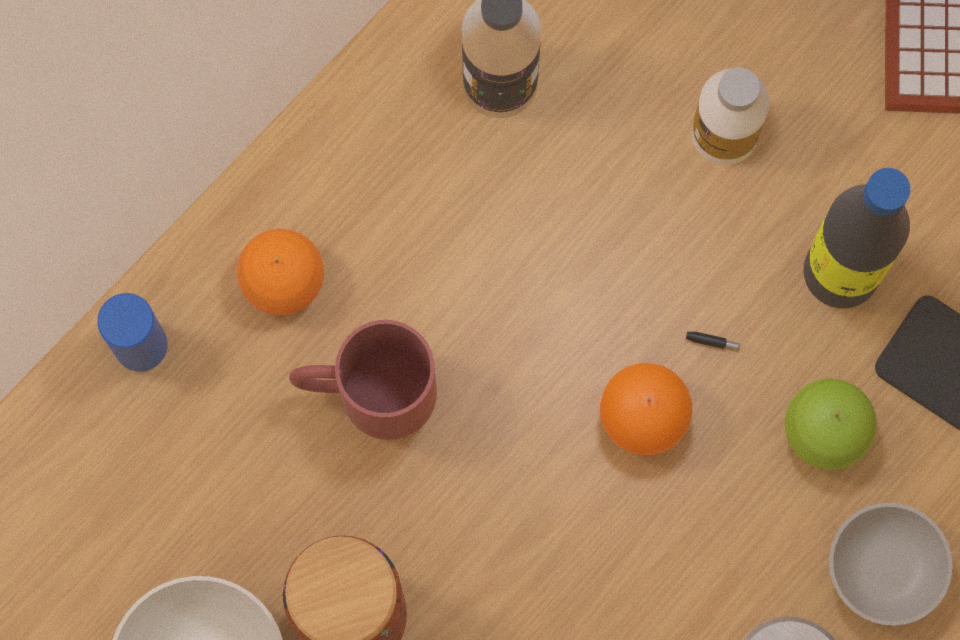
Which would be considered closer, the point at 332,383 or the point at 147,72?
the point at 332,383

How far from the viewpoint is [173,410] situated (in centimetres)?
193.1

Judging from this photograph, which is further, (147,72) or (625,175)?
(147,72)

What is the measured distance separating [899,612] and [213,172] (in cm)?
109.2

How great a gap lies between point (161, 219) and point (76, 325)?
0.764 meters

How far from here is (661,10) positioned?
2003 millimetres

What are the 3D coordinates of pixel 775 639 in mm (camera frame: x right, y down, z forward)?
(217, 235, 1856)

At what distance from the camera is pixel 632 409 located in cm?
186.7

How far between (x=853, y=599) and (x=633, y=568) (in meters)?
0.166

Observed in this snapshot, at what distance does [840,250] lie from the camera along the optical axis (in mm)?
1814

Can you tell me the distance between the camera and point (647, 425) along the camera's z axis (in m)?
1.867

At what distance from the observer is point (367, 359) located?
1.936 m

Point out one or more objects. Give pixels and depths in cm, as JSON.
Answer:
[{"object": "plug", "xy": [711, 340], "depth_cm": 193.4}]

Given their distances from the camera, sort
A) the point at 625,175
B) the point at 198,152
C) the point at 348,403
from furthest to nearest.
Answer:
the point at 198,152 → the point at 625,175 → the point at 348,403

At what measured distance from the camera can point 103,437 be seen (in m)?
1.926

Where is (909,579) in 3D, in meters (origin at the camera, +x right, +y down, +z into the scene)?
(0.323, 0.195, 1.897)

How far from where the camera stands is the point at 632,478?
1919mm

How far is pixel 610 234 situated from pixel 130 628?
18.71 inches
